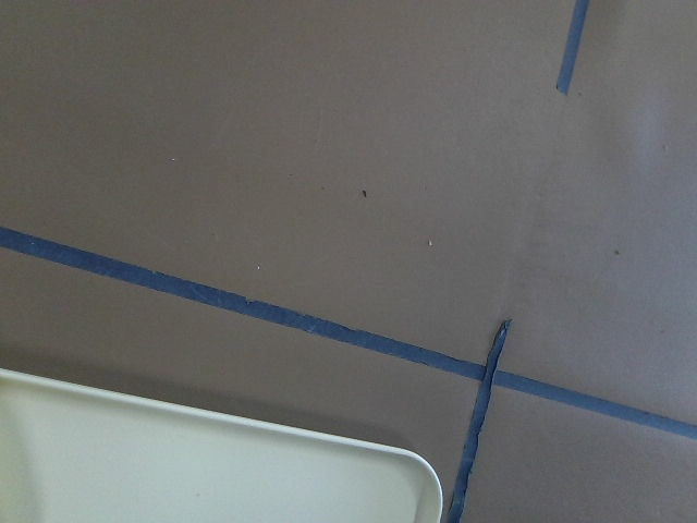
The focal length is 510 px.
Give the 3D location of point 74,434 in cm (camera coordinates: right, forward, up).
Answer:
(-14.5, 26.6, -8.9)

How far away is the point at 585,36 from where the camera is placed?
0.367 m

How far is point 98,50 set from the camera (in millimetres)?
277

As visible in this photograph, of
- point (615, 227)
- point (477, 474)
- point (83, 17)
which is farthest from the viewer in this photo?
point (615, 227)

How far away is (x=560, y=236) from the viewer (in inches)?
14.03

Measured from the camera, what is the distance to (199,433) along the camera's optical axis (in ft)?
0.931

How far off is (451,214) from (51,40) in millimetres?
251

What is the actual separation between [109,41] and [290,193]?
5.05 inches

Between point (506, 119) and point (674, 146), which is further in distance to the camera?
point (674, 146)

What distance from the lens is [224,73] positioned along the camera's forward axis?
295mm

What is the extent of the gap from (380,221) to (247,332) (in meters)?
0.106

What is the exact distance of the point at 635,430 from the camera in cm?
37.0

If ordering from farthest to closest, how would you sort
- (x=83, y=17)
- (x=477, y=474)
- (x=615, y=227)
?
1. (x=615, y=227)
2. (x=477, y=474)
3. (x=83, y=17)

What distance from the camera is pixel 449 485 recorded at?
12.90 inches

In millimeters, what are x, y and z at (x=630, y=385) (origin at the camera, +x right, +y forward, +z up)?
(206, 370, -88)

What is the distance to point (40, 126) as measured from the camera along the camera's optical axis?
26.8 cm

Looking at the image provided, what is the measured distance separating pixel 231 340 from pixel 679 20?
41.4 centimetres

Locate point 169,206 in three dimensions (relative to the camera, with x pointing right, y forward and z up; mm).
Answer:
(-101, 285, 33)

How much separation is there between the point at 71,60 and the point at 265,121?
107 millimetres

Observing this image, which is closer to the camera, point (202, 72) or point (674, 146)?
point (202, 72)

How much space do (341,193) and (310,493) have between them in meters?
0.181

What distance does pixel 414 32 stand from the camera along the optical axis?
0.329m
